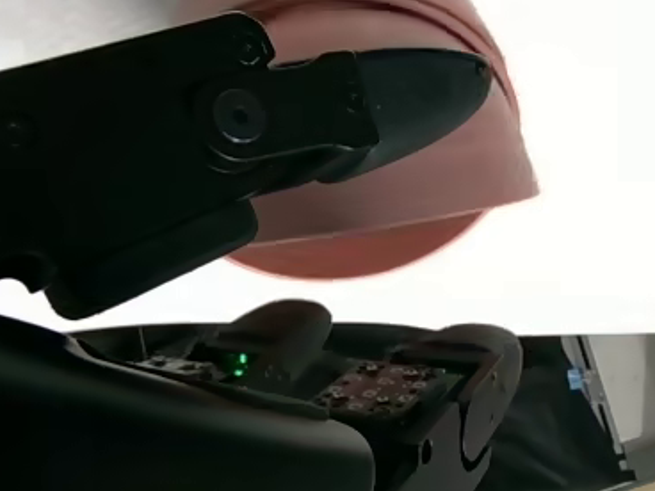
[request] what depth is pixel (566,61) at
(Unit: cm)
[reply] Roughly 31.5 cm
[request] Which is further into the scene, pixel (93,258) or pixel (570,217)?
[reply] Pixel (570,217)
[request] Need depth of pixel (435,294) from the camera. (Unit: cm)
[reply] Roughly 53.1 cm
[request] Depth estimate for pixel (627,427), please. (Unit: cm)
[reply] Roughly 180.2 cm
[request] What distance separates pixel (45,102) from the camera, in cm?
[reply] Roughly 8.2 cm
